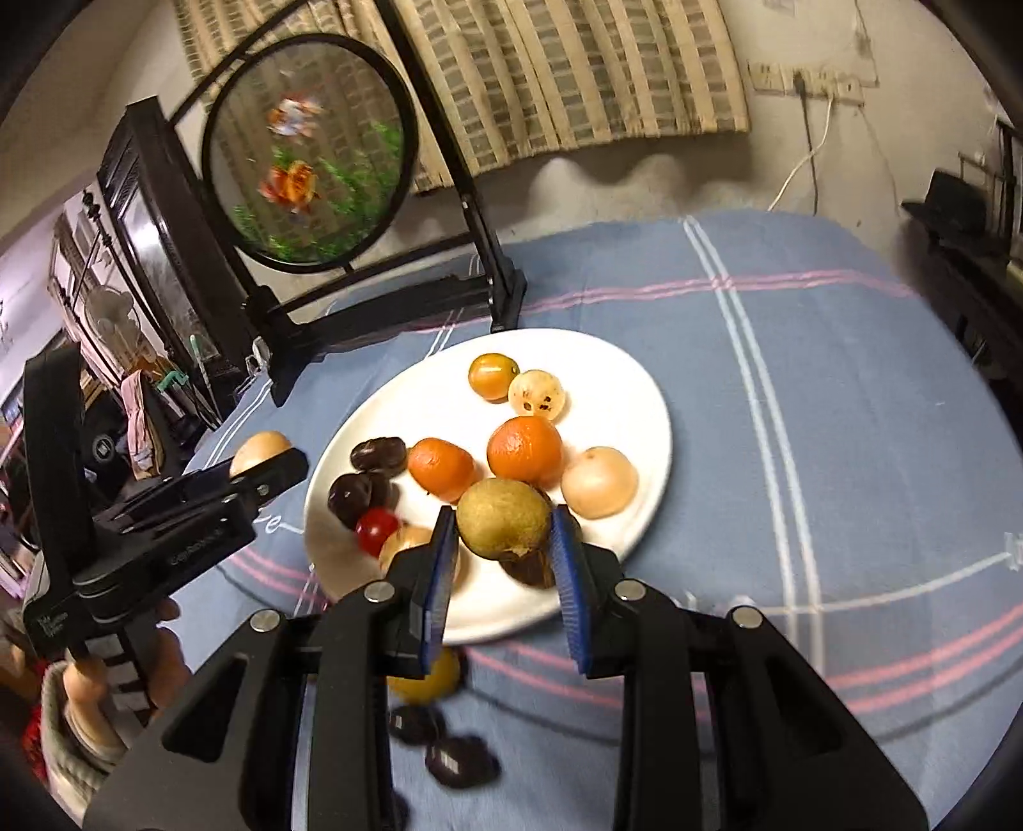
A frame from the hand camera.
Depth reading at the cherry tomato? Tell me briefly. Maybe 225mm.
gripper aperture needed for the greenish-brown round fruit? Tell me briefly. Close to 27mm.
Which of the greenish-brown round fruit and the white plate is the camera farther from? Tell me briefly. Farther: the white plate
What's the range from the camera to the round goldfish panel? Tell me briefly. I'd say 314mm.
